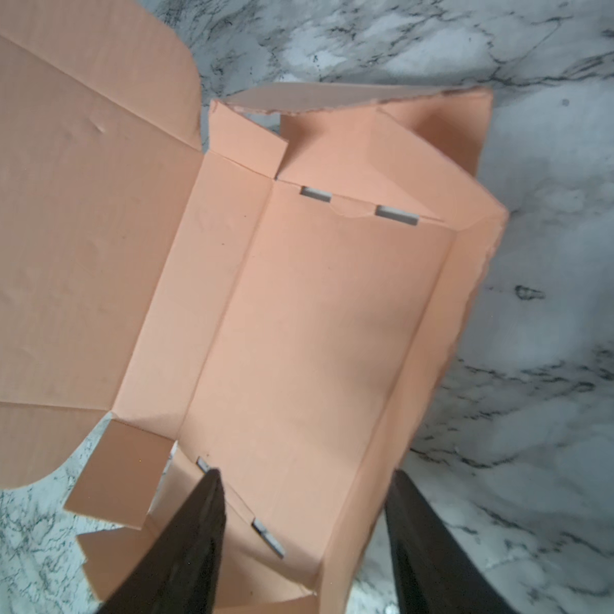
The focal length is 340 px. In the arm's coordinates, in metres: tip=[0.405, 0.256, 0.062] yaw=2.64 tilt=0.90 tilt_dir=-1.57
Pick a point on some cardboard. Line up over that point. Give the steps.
Cardboard: pixel (70, 269)
Spot straight below the gripper: (356, 477)
Gap right in the image: about -0.089 m
Gap up in the image: about 0.068 m
Image right, in the arm's axes = (cos(yaw), sin(yaw)) = (cos(2.64), sin(2.64)) = (-0.877, 0.481)
Image up, in the arm's axes = (-sin(yaw), cos(yaw)) = (-0.481, -0.877)
Move = gap right * image right + gap up * image up = -0.089 * (-0.877, 0.481) + 0.068 * (-0.481, -0.877) = (0.045, -0.102) m
New position = tip + move = (0.405, 0.256) + (0.045, -0.102) = (0.450, 0.154) m
Length of the move = sqrt(0.045^2 + (-0.102)^2) = 0.111 m
Already lined up (within 0.02 m)? 0.111 >= 0.02, so no
